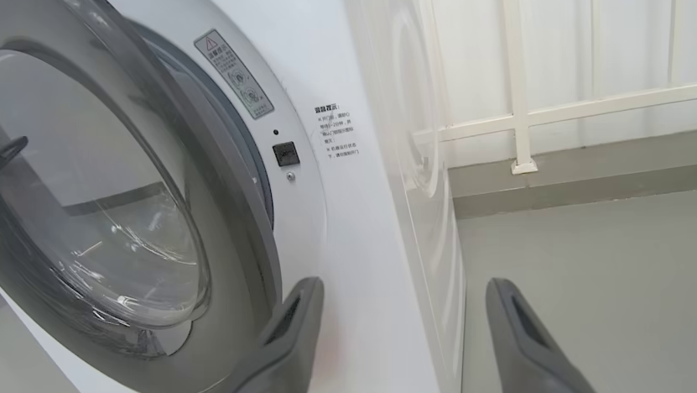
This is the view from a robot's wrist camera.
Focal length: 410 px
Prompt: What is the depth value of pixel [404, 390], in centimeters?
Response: ~47.2 cm

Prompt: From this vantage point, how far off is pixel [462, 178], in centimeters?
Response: ~131.2 cm

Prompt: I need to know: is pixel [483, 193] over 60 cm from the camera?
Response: Yes

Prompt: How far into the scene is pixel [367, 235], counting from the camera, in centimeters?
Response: ~39.9 cm

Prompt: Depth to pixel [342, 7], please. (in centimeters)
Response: ~33.2 cm

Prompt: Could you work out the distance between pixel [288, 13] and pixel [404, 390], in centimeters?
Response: ~41.1 cm

